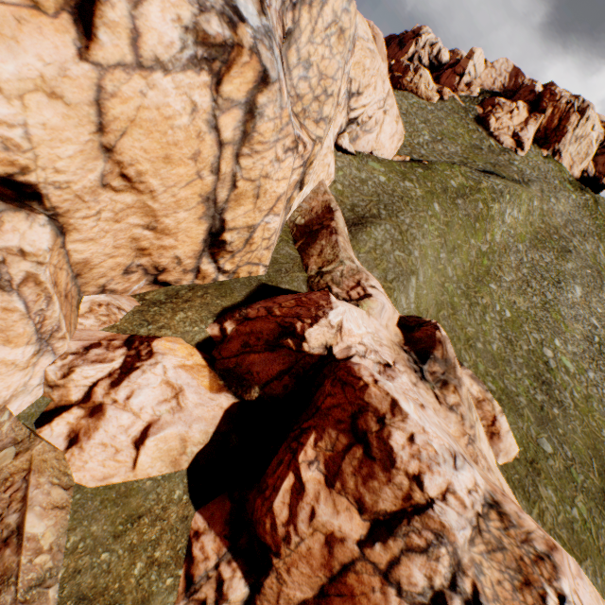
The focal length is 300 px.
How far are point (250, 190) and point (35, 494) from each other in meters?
13.0

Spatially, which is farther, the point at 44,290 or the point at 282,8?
the point at 282,8

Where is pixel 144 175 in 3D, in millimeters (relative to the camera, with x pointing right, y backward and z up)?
(-5463, -10438, 4387)

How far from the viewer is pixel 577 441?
2603 cm

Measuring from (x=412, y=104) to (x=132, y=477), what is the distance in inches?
2735

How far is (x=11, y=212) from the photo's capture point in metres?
9.01

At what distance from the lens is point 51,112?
7.68m

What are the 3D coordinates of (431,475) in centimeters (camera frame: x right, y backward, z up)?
(459, -1076, -614)

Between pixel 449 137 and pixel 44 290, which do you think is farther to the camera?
pixel 449 137

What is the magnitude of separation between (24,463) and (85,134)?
9.94m

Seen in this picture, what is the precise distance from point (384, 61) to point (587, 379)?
40.3 meters

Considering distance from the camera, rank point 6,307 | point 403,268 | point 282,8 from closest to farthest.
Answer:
point 6,307
point 282,8
point 403,268

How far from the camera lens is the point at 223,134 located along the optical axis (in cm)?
1111

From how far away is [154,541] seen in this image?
1008 cm

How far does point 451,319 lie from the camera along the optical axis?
28.6 metres

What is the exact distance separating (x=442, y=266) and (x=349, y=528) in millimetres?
26773

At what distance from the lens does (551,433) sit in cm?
2545

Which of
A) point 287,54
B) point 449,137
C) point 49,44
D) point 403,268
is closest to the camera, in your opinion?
point 49,44

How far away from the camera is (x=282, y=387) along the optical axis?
1350cm

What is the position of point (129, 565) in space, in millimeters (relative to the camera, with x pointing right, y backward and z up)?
(-5412, -9438, -8214)

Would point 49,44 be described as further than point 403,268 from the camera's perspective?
No

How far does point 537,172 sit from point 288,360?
70.2 metres

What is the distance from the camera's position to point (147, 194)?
1110cm
